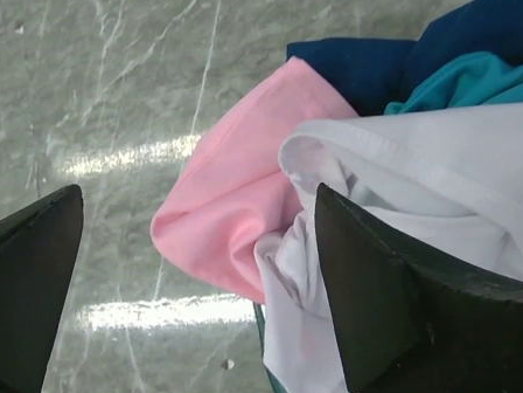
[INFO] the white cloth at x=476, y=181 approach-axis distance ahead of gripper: 51 mm
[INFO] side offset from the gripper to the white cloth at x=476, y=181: Right: 137 mm
